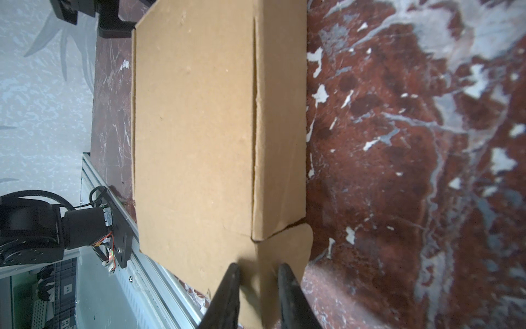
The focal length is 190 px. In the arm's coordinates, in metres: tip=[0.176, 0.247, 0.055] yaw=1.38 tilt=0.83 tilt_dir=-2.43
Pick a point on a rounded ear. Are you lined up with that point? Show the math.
Rounded ear: at (287, 247)
Where the gripper would land, going straight down: (254, 271)
Offset right in the image ~ 0.011 m
Offset up in the image ~ 0.009 m
Image right, in the arm's axes = (cos(yaw), sin(yaw)) = (cos(1.38), sin(1.38)) = (0.190, 0.982)
Image up, in the arm's axes = (-sin(yaw), cos(yaw)) = (-0.982, 0.190)
Move = offset right * image right + offset up * image up = 0.011 * (0.190, 0.982) + 0.009 * (-0.982, 0.190) = (-0.007, 0.013) m
New position = tip + move = (0.176, 0.247) + (-0.007, 0.013) = (0.169, 0.260) m
Distance to move = sqrt((-0.007)**2 + 0.013**2) = 0.015 m
Lined up (within 0.02 m)? 0.015 < 0.02, so yes
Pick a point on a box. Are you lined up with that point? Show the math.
Box: at (193, 128)
Where the gripper would land, going straight down: (254, 271)
Offset right in the image ~ -0.039 m
Offset up in the image ~ 0.072 m
Image right, in the arm's axes = (cos(yaw), sin(yaw)) = (cos(1.38), sin(1.38)) = (0.190, 0.982)
Image up, in the arm's axes = (-sin(yaw), cos(yaw)) = (-0.982, 0.190)
Move = offset right * image right + offset up * image up = -0.039 * (0.190, 0.982) + 0.072 * (-0.982, 0.190) = (-0.078, -0.025) m
New position = tip + move = (0.176, 0.247) + (-0.078, -0.025) = (0.098, 0.222) m
Distance to move = sqrt((-0.078)**2 + (-0.025)**2) = 0.082 m
Lined up (within 0.02 m)? 0.082 >= 0.02, so no
